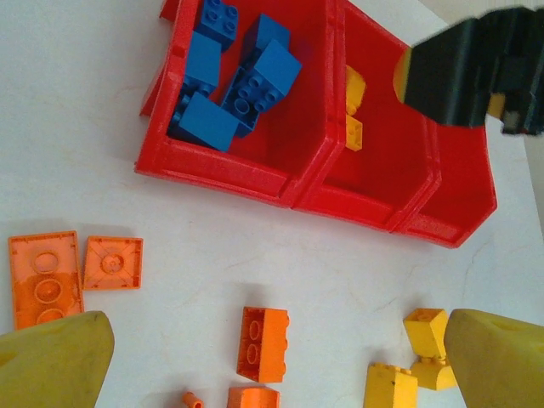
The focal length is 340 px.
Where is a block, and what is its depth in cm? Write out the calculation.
Location: (263, 342)
Opposite edges: (260, 382), (265, 309)
Span in pixels = sqrt((265 - 260)**2 + (382 - 309)**2) = 73 px
Real span ~ 4.6 cm
Depth = focal length * real span / span in pixels = 340 * 4.6 / 73 = 21.4 cm
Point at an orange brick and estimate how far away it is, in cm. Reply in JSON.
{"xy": [44, 259], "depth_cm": 18.7}
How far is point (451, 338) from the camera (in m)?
0.089
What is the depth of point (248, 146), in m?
0.287
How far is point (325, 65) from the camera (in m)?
0.253
